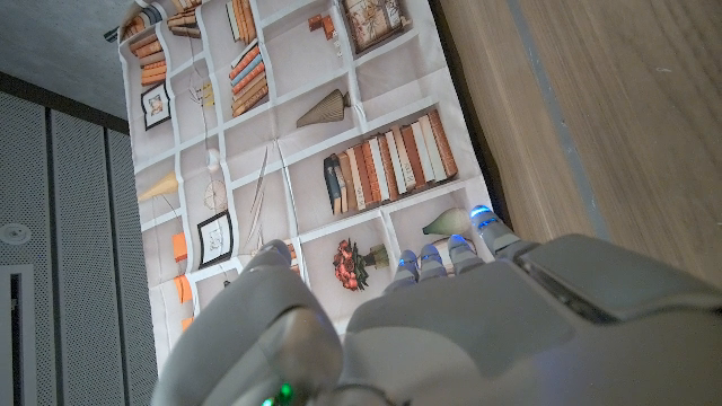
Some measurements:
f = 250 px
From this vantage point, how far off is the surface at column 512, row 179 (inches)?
15.4 in.
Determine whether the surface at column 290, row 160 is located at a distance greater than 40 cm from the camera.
Yes.
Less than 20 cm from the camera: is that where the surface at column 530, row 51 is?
No.
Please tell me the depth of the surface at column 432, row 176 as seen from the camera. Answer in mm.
467 mm.
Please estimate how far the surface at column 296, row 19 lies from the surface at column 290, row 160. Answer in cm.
32.2 cm.
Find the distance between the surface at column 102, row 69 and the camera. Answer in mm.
1024 mm.
